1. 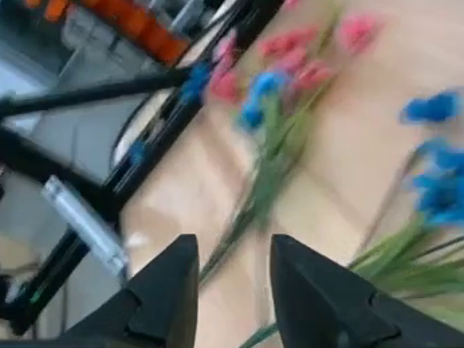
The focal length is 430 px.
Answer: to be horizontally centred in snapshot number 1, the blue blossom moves left.
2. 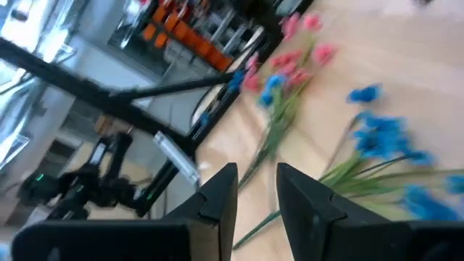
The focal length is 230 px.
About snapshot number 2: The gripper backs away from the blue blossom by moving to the left.
